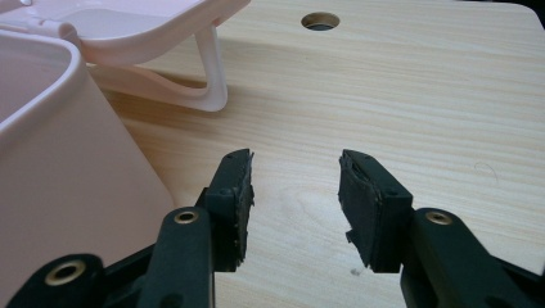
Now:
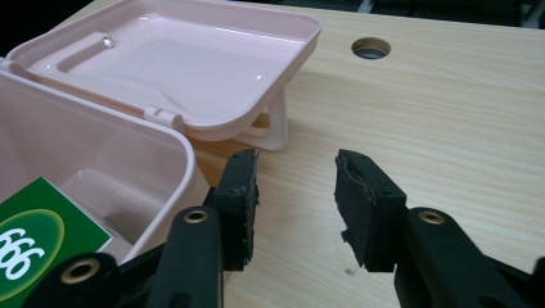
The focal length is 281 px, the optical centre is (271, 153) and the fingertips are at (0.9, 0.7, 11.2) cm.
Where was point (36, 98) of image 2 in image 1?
out of view
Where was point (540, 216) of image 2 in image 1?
[485, 157]
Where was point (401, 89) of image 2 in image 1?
[349, 54]
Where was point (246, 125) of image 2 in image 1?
[160, 48]
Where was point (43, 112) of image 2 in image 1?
out of view
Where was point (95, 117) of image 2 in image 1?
out of view
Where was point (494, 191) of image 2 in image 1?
[440, 139]
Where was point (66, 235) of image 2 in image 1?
out of view
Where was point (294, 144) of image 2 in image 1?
[240, 108]
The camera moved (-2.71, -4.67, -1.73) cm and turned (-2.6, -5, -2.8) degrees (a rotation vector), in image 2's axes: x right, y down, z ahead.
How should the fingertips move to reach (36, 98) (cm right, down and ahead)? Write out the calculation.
In image 1: out of view, so can't triangulate
Depth ≈ 19.0 cm
Right of the camera ≈ -16.1 cm
Down from the camera ≈ -3.8 cm
From the fingertips = (right, down, depth) - fingertips = (-16.1, -3.8, 19.0) - (0.9, 0.7, 11.2) = (-17.0, -4.5, 7.8) cm
Between the fingers? no
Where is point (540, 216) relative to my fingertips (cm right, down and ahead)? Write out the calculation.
In image 1: (485, 157)
Lens distortion: small
With the camera's turn undone = (485, 157) rotated by (2.6, 5, 2.8) degrees = (526, 156)
Disparity in y = 156 - 216 = -60 px
Pixels from centre = 156 - 153 = 3 px
Depth = (focal length * move down - pixels from centre * move ahead) / disparity = (281 * (-4.67) - 3 * (-1.73)) / (-60) = (-1312.27 - (-5.19)) / (-60) = -1307.08 / (-60) = 21.8 cm
Right of the camera ≈ 21.1 cm
Down from the camera ≈ 4.9 cm
From the fingertips = (right, down, depth) - fingertips = (21.1, 4.9, 21.8) - (0.9, 0.7, 11.2) = (20.2, 4.2, 10.6) cm
Between the fingers? no
